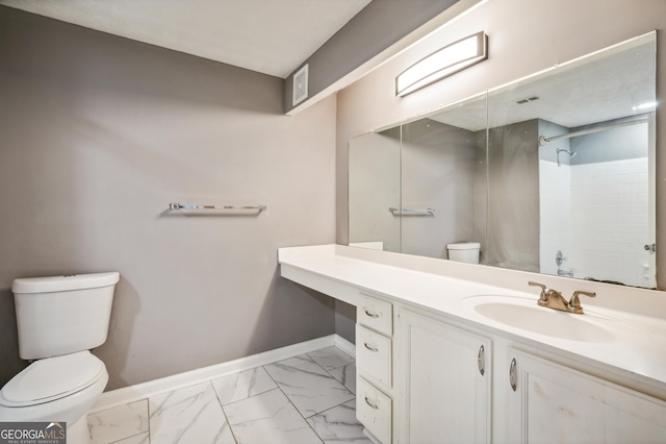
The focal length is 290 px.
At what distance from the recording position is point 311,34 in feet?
5.81

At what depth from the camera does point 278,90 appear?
239cm

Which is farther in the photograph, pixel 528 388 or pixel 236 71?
pixel 236 71

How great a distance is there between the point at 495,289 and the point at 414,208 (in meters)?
0.80

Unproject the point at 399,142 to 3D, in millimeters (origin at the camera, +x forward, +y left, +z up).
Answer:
(2176, -491, 591)

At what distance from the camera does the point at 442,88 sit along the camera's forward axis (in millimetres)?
1766

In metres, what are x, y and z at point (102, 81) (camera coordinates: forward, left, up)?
(1.80, 1.42, 0.86)

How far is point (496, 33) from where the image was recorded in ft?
4.83

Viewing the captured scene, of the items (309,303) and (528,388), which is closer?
(528,388)

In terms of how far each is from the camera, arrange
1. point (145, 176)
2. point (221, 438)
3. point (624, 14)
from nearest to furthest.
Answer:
point (624, 14) → point (221, 438) → point (145, 176)

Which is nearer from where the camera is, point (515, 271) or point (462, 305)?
point (462, 305)

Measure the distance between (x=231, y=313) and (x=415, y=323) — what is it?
1515mm

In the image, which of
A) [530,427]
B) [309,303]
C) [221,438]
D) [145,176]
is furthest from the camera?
[309,303]

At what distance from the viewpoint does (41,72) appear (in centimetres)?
166

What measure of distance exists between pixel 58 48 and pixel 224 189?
3.90ft

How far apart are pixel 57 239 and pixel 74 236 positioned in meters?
0.08

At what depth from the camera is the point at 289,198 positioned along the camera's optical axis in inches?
97.1

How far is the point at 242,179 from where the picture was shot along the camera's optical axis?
2.25 meters

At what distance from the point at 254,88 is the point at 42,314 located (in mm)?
1933

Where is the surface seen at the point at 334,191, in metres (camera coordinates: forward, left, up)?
(2.72, -0.01, 0.28)

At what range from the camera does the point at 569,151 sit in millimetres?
1302

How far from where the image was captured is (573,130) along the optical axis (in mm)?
1285

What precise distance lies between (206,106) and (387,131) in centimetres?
135
